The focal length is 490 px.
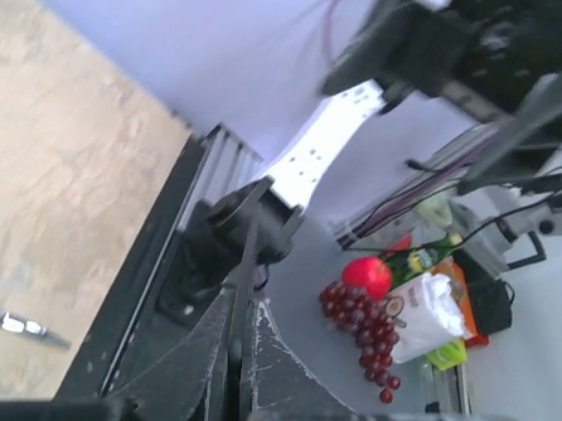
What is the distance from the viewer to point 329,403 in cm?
7.0

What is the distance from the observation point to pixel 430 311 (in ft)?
2.43

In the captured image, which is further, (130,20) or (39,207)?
(130,20)

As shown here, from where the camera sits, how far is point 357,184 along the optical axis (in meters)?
0.86

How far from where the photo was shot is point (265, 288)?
0.68 meters

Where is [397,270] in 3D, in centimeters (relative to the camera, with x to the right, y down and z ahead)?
(19.5, 10.1, 82.6)

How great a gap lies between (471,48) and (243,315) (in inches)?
9.80

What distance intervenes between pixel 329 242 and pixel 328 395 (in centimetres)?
80.2

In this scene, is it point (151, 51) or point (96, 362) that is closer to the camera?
point (96, 362)

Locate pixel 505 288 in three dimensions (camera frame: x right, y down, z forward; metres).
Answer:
(1.221, 0.422, 2.672)

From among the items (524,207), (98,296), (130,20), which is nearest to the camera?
(98,296)

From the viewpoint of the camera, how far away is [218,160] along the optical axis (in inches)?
30.41

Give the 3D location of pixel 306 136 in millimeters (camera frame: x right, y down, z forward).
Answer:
(29, -83, 558)

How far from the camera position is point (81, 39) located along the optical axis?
69.9 centimetres

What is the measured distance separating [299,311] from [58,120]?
405 mm

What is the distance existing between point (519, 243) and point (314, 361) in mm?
1542

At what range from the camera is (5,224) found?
0.46m

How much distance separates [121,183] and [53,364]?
0.25 metres

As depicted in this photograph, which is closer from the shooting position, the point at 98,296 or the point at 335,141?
the point at 98,296

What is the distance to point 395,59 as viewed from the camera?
32.2 cm

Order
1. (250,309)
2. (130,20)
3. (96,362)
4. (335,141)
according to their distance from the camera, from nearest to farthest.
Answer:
(250,309), (96,362), (335,141), (130,20)

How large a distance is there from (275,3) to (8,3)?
13.89 inches

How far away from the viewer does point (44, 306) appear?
0.44 m
